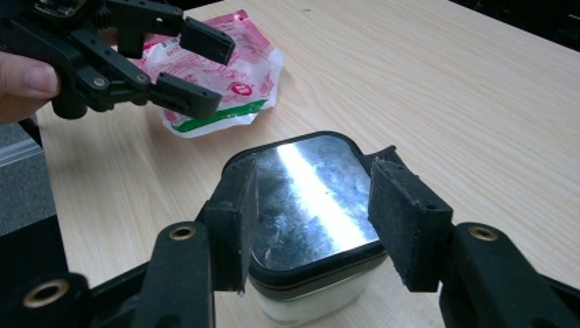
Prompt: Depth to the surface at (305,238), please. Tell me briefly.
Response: In camera coordinates, the surface at (305,238) has a depth of 0.131 m.

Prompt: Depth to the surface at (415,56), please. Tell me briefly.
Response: In camera coordinates, the surface at (415,56) has a depth of 0.378 m.

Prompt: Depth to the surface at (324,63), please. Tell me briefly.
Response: In camera coordinates, the surface at (324,63) has a depth of 0.366 m.

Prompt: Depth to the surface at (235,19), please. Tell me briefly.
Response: In camera coordinates, the surface at (235,19) has a depth of 0.390 m.

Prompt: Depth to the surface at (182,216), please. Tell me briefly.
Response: In camera coordinates, the surface at (182,216) has a depth of 0.230 m.

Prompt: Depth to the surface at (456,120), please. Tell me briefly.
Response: In camera coordinates, the surface at (456,120) has a depth of 0.300 m.

